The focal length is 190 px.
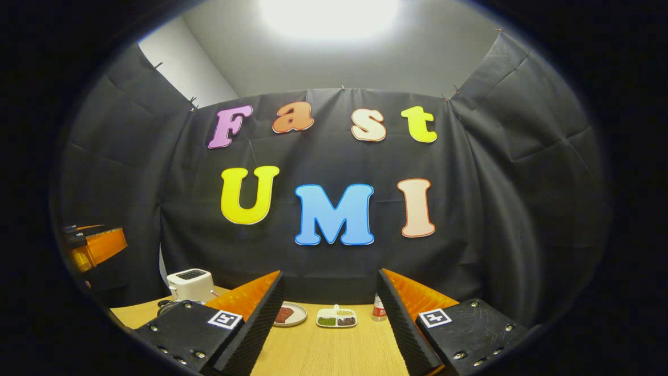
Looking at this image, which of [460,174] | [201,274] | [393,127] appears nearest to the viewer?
[201,274]

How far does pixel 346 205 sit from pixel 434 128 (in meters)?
0.698

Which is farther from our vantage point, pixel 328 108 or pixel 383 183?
pixel 328 108

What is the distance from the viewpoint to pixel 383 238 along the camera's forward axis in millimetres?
751

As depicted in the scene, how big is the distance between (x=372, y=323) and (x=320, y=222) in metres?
0.539

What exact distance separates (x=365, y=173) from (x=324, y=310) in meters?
0.713

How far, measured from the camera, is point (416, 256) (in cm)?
71.5

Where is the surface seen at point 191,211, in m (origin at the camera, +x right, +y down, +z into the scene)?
(-0.802, 0.139, 0.796)

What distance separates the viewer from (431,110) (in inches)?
35.87

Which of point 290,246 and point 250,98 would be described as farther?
point 250,98

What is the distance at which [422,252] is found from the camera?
716 mm

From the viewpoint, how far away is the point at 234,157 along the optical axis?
880 millimetres

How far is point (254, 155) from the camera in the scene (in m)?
0.886

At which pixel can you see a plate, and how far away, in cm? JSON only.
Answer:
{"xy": [289, 314], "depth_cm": 55.0}

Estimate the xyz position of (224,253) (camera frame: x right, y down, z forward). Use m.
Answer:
(-0.555, 0.369, 0.754)

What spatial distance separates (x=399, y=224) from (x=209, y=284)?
903 millimetres

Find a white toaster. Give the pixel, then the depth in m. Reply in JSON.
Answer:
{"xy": [191, 283], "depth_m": 0.438}

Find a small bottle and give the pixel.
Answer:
[379, 308]

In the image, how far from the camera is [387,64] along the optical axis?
1665 mm

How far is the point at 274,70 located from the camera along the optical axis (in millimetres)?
1832
